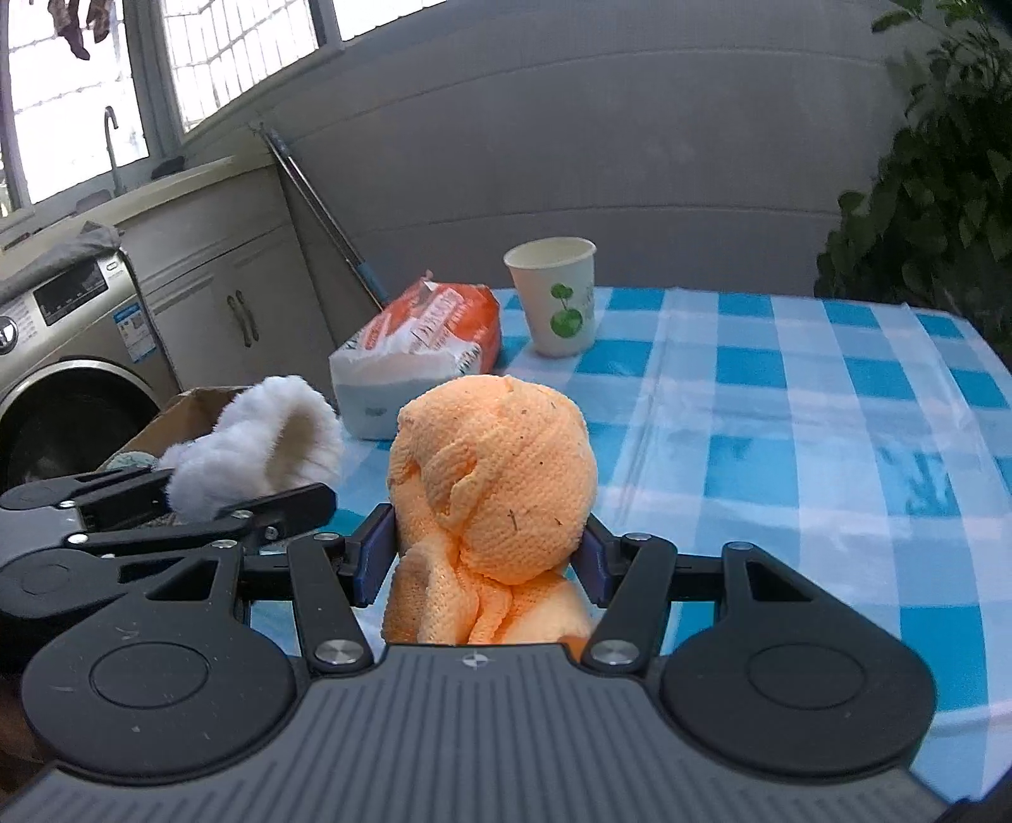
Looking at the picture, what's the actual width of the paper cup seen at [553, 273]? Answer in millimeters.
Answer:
The width across the paper cup seen at [553, 273] works out to 54 mm.
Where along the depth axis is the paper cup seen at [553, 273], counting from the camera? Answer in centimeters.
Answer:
The paper cup seen at [553, 273] lies at roughly 31.3 cm from the camera.
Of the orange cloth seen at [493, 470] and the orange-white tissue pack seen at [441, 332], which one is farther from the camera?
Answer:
Of the orange-white tissue pack seen at [441, 332] and the orange cloth seen at [493, 470], the one with the larger depth is the orange-white tissue pack.
